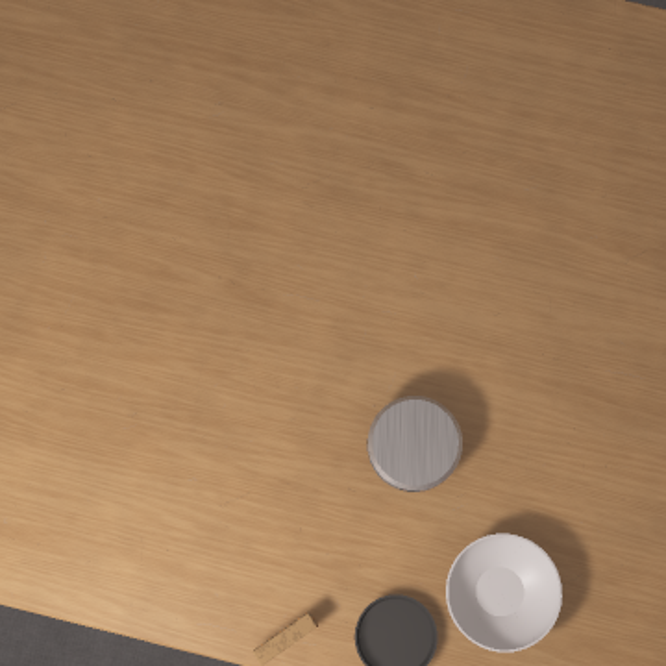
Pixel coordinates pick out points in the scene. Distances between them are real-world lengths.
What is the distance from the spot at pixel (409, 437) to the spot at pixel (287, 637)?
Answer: 8.1 inches
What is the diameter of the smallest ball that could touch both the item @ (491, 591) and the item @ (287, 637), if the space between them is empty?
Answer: 4.5 inches
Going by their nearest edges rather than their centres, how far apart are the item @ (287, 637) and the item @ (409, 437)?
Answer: 5.3 inches
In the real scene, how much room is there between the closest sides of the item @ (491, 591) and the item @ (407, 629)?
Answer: 0.8 inches
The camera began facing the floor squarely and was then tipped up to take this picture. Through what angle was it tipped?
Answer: 10°
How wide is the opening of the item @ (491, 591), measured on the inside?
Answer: 3.9 inches
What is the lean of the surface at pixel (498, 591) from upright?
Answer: 90°
